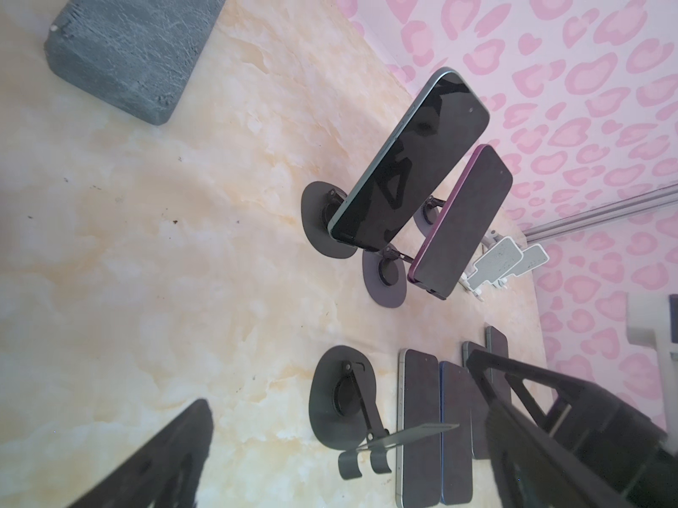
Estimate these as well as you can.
(1) Which edge of the photo, left or right, is the purple-edged phone nearer to?
Solution: Right
(2) Which side of the image, left or right, is farther from the purple-edged phone?
Solution: Left
